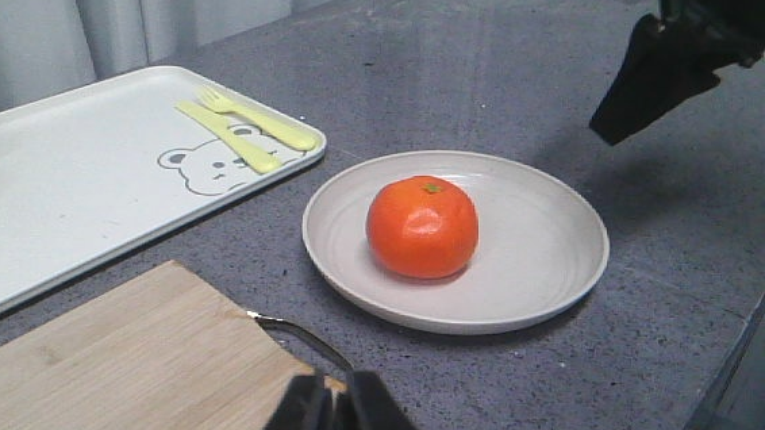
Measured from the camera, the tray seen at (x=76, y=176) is 54.6cm away.
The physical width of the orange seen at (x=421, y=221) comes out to 7.0cm.
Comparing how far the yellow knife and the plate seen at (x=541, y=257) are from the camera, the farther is the yellow knife.
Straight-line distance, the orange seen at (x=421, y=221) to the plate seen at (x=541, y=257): 10.1cm.
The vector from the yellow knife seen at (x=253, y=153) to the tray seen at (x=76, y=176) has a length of 14.5cm.
